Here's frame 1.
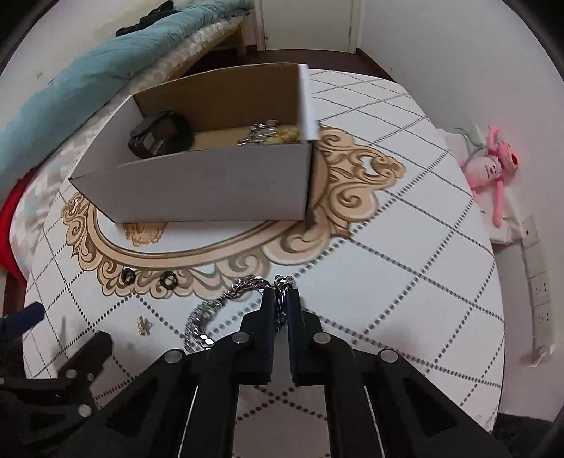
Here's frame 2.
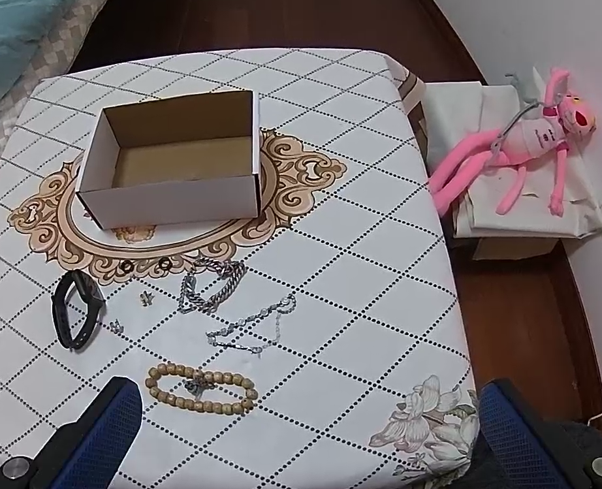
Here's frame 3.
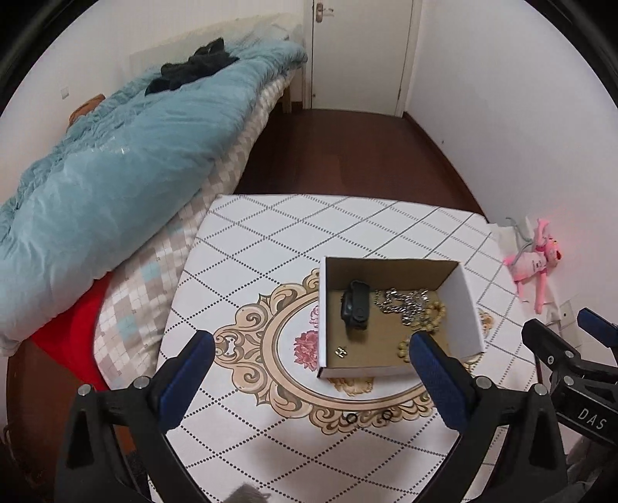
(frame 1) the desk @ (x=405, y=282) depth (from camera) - 13 cm
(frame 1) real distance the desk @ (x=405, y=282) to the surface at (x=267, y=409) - 12 cm
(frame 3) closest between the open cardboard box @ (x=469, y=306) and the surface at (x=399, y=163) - The open cardboard box @ (x=469, y=306)
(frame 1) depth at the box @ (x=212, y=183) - 12 cm
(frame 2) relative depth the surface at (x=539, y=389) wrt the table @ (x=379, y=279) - 37 cm
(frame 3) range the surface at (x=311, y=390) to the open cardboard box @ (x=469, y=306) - 21 cm
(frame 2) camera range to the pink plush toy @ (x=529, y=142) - 75 cm
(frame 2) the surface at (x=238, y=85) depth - 52 cm
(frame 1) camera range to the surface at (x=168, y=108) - 17 cm
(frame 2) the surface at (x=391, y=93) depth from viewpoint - 52 cm
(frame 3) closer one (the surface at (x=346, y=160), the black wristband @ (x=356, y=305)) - The black wristband @ (x=356, y=305)
